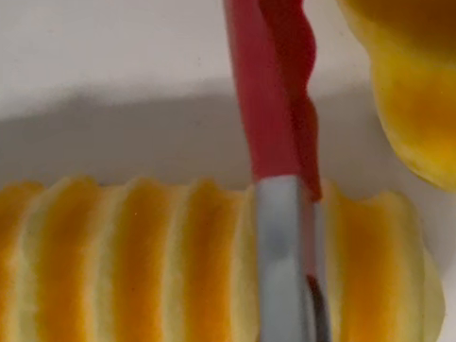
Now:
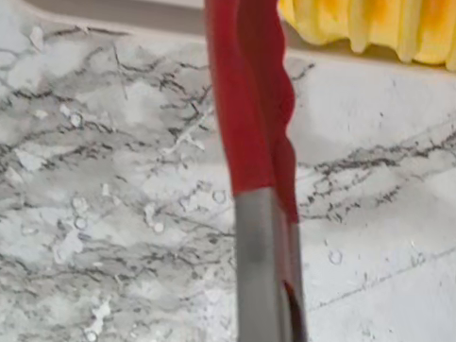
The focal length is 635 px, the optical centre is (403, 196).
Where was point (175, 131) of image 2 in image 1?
out of view
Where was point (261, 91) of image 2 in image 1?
moved
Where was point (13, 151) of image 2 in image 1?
out of view
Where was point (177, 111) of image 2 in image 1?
out of view
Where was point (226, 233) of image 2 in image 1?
out of view
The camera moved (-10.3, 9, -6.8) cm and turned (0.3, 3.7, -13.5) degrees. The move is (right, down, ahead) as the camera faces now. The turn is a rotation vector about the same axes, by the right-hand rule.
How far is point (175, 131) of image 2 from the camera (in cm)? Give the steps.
Match in image 1: out of view, so can't triangulate
Depth by eye ≈ 26.0 cm
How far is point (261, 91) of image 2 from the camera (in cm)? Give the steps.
Match in image 1: it moved, so can't triangulate
Depth by eye ≈ 10.1 cm
